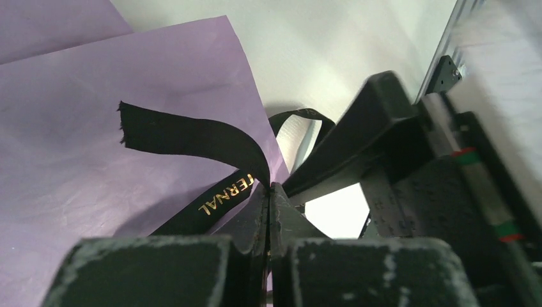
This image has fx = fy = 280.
ribbon (x, y)	(185, 131)
dist the point at (108, 219) to the point at (159, 42) (meters)	0.127
the point at (277, 240) z distance from camera (meters)	0.073
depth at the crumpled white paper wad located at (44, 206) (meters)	not in view
paper pixel	(77, 160)
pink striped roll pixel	pink striped roll not found
